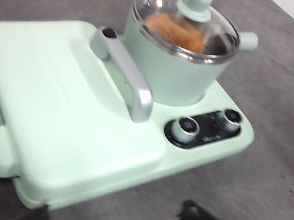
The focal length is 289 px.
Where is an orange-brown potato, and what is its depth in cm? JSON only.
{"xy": [175, 29], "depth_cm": 39.4}
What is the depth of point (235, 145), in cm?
41.0
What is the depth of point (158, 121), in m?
0.394
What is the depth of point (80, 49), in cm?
39.0
